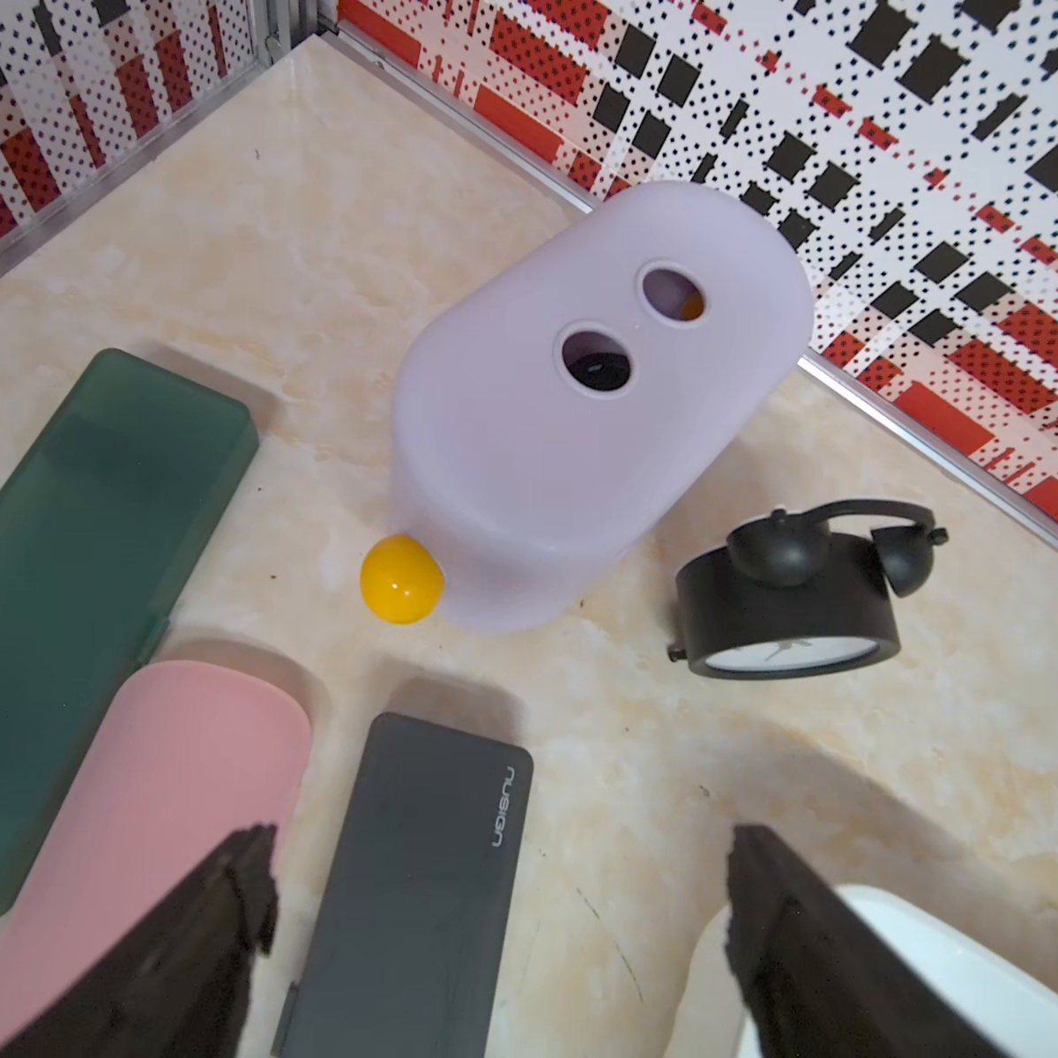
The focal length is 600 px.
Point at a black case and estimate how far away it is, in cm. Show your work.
Position in the image: (391, 994)
Edges: (327, 882), (505, 930)
Span in pixels = √((505 − 327)² + (930 − 882)²) = 184 px
Physical span ≈ 6.7 cm
Distance = focal length × physical span / span in pixels = 600 × 6.7 / 184 = 21.8 cm
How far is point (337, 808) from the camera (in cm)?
24.3
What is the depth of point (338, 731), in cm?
25.2
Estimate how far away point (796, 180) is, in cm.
36.3
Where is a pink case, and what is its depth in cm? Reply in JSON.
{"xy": [202, 743], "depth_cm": 23.7}
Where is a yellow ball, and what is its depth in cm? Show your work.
Position in the image: (402, 582)
Edges: (369, 551), (430, 612)
Span in pixels = √((430 − 369)² + (612 − 551)²) = 86 px
Physical span ≈ 3.0 cm
Distance = focal length × physical span / span in pixels = 600 × 3.0 / 86 = 20.9 cm
